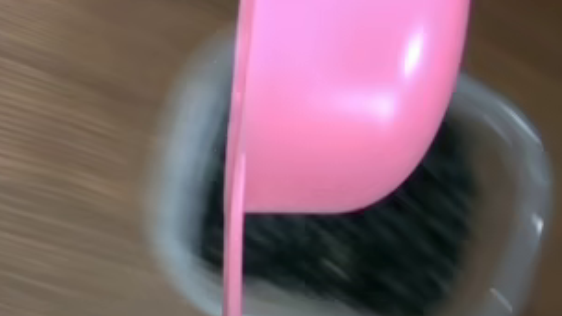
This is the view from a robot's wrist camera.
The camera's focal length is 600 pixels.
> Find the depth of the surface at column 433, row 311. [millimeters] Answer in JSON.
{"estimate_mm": 270}
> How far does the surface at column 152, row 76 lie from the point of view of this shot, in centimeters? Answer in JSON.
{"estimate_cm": 27.0}
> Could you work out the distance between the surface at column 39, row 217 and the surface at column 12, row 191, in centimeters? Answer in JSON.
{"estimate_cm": 1.6}
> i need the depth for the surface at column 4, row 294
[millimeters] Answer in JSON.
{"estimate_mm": 256}
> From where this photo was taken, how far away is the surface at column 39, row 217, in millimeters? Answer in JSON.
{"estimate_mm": 258}
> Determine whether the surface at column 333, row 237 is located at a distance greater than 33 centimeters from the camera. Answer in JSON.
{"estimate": false}
